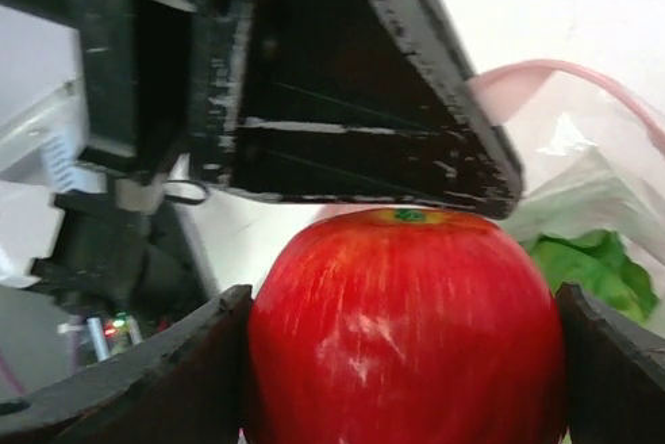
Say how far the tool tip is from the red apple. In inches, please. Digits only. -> 1.9
